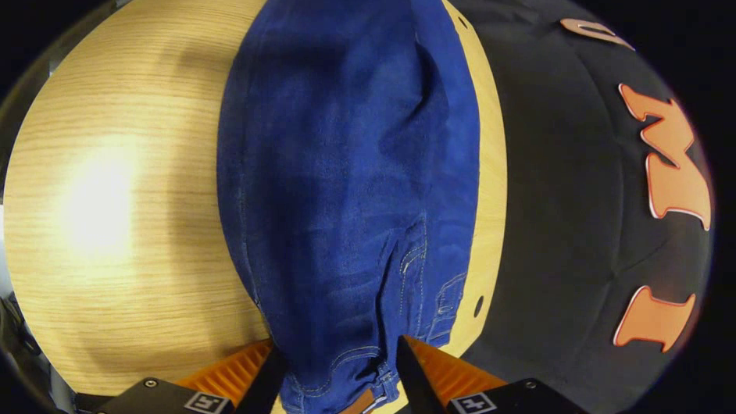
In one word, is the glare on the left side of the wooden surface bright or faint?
Bright
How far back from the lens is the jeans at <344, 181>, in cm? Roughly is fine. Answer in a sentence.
From where the picture was taken, the jeans at <344, 181> is about 14cm away.
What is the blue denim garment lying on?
It is lying on a light wooden table.
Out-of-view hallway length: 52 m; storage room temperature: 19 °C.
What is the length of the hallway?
52 m
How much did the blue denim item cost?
The photo doesn't show what it cost, so I can't tell.
